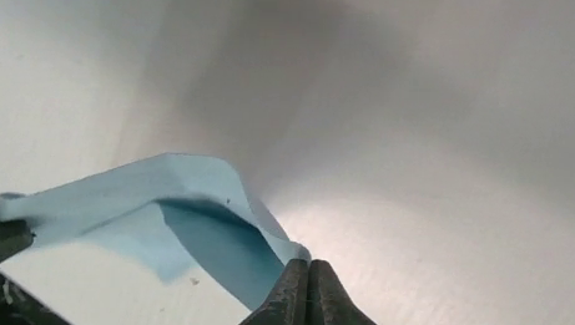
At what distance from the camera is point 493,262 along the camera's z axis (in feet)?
0.66

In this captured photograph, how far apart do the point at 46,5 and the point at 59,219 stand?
0.483ft

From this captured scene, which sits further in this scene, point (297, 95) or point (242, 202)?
point (297, 95)

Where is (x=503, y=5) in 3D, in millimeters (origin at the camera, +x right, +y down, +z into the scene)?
(76, -55, 188)

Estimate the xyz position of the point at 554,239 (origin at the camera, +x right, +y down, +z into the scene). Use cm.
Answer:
(9.8, 2.8, 19.0)

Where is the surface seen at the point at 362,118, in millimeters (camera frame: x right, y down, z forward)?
(30, -17, 214)

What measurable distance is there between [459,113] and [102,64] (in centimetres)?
16.5

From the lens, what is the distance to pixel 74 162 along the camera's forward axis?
0.903 ft

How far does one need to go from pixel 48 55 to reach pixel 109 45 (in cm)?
3.8

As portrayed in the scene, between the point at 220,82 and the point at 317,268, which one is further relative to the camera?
the point at 220,82

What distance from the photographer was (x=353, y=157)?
21.7 cm

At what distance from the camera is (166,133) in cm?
25.1

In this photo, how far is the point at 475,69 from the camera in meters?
0.19

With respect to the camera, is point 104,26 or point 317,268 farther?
point 104,26

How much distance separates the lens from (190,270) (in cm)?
25.4

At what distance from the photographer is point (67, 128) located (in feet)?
0.90

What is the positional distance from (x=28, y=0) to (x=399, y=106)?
0.621ft

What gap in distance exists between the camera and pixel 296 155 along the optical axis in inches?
8.92

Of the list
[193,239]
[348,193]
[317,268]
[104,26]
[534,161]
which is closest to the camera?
[317,268]

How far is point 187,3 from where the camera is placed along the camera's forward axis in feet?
0.78

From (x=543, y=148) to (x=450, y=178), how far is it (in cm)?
3.4

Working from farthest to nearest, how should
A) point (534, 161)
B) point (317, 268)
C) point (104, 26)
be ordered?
1. point (104, 26)
2. point (534, 161)
3. point (317, 268)

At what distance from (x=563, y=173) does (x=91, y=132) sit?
21.1cm
